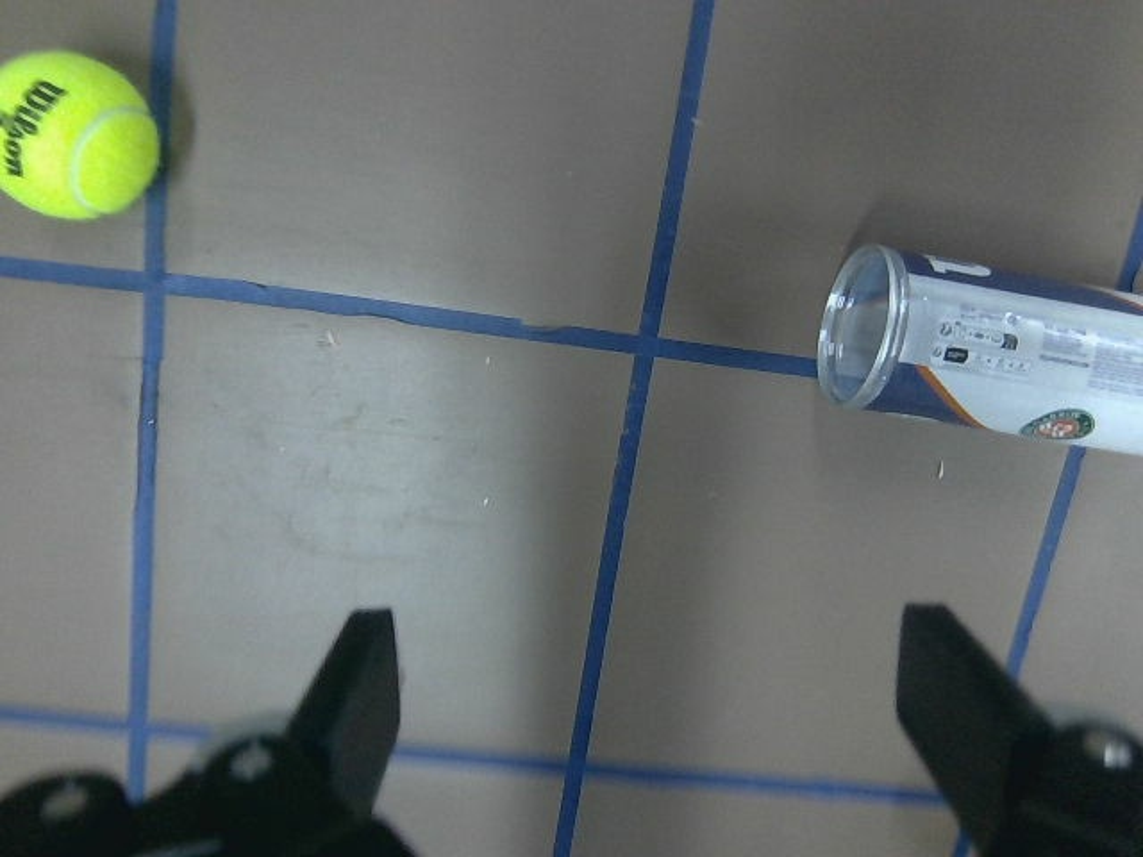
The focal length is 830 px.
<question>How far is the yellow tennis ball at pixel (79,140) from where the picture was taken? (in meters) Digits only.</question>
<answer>0.331</answer>
